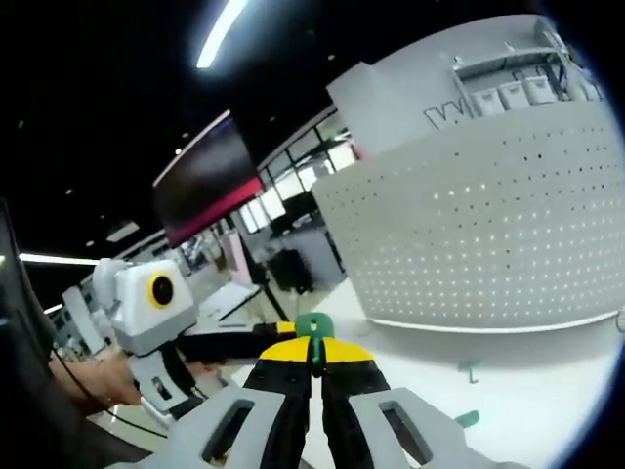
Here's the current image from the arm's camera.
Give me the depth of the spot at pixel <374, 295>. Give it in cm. 45.0cm.
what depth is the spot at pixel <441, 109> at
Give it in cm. 180.9cm.
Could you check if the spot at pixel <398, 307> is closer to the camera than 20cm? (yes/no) No.
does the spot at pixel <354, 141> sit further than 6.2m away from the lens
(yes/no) No.
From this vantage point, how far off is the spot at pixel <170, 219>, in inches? 30.6in.
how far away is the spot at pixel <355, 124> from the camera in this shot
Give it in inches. 100.0in.
